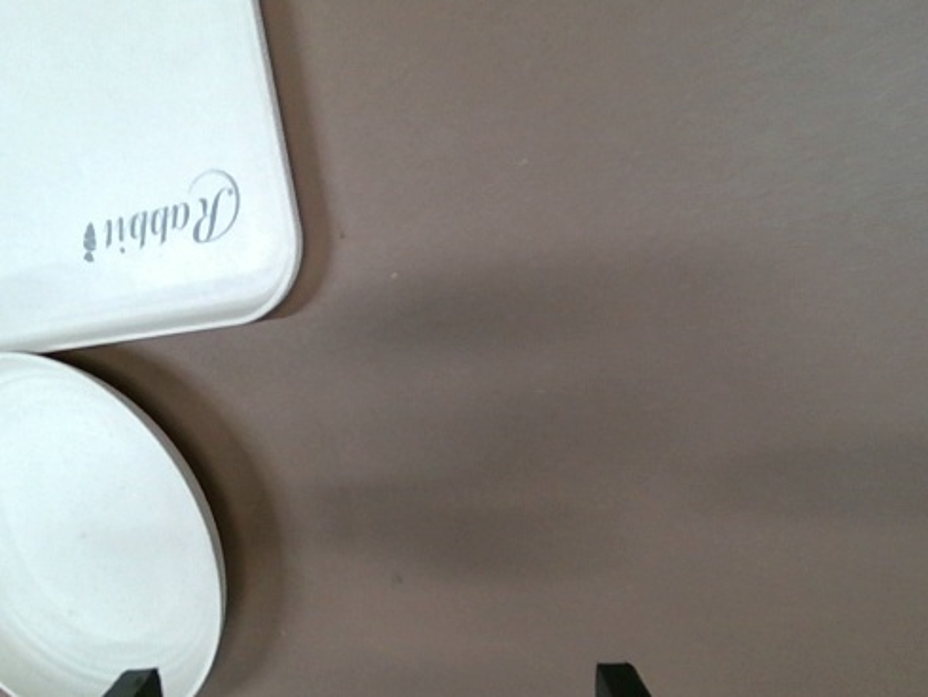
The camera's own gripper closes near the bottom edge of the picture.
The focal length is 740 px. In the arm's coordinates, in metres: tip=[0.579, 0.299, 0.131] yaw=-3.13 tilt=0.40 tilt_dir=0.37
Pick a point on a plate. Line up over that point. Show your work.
Plate: pixel (53, 542)
Where the gripper would land: (521, 486)
Gap right in the picture ≈ -0.249 m
Gap up in the picture ≈ -0.063 m
Picture right, in the arm's axes = (cos(yaw), sin(yaw)) = (cos(-3.13), sin(-3.13)) = (-1.000, -0.012)
Picture up, in the arm's axes = (-sin(yaw), cos(yaw)) = (0.012, -1.000)
Move = gap right · picture right + gap up · picture up = -0.249 · (-1.000, -0.012) + (-0.063) · (0.012, -1.000) = (0.248, 0.066) m
Goal = tip + move = (0.579, 0.299) + (0.248, 0.066) = (0.827, 0.365) m
Length of the move = √(0.248² + 0.066²) = 0.257 m
Lined up before the move (within 0.02 m)? 0.257 ≥ 0.02, so no
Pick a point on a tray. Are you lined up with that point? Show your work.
Tray: pixel (27, 144)
Where the gripper would land: (521, 486)
Gap right in the picture ≈ -0.221 m
Gap up in the picture ≈ 0.134 m
Picture right, in the arm's axes = (cos(yaw), sin(yaw)) = (cos(-3.13), sin(-3.13)) = (-1.000, -0.012)
Picture up, in the arm's axes = (-sin(yaw), cos(yaw)) = (0.012, -1.000)
Move = gap right · picture right + gap up · picture up = -0.221 · (-1.000, -0.012) + 0.134 · (0.012, -1.000) = (0.223, -0.131) m
Goal = tip + move = (0.579, 0.299) + (0.223, -0.131) = (0.802, 0.168) m
Length of the move = √(0.223² + (-0.131)²) = 0.259 m
Lined up (within 0.02 m)? 0.259 ≥ 0.02, so no
